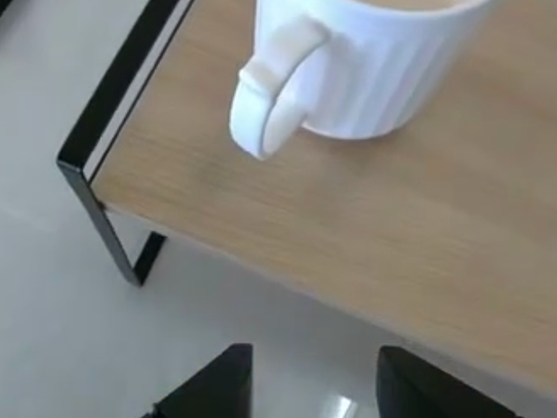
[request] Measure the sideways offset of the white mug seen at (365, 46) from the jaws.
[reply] right 2.1 centimetres
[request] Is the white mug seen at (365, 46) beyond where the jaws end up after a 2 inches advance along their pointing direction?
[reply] yes
